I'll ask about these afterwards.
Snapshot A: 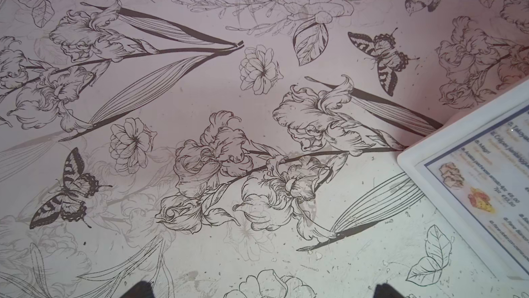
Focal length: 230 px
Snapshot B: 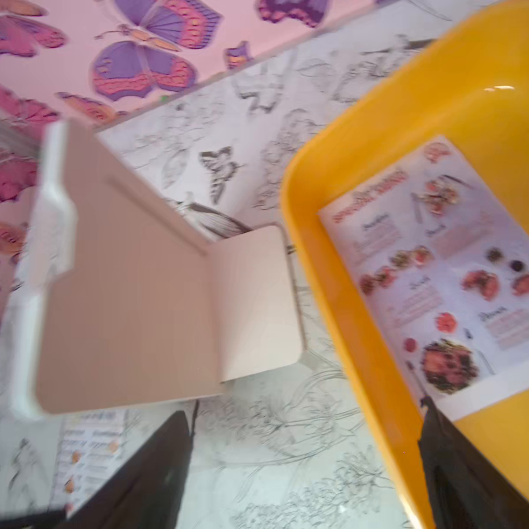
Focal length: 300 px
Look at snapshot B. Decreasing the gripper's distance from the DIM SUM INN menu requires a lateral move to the right.
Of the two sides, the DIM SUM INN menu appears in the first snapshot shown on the right.
